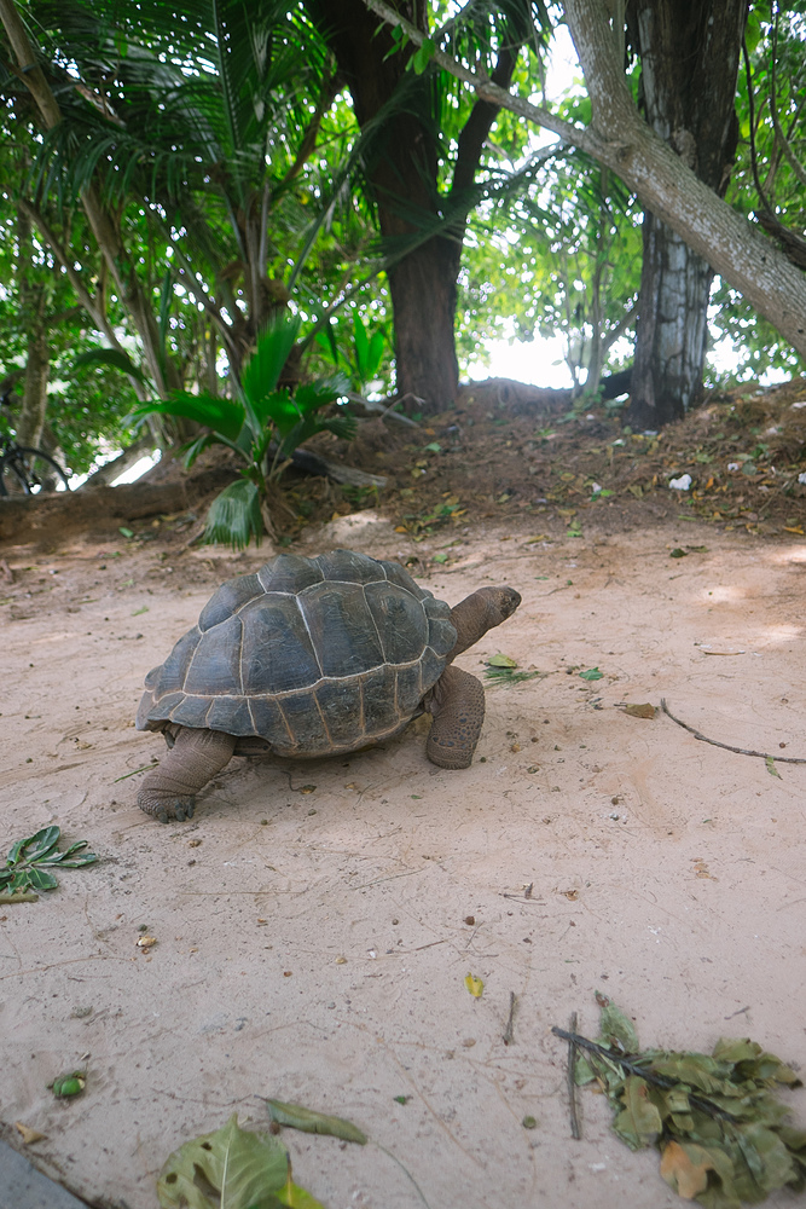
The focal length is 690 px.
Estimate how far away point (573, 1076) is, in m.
1.493
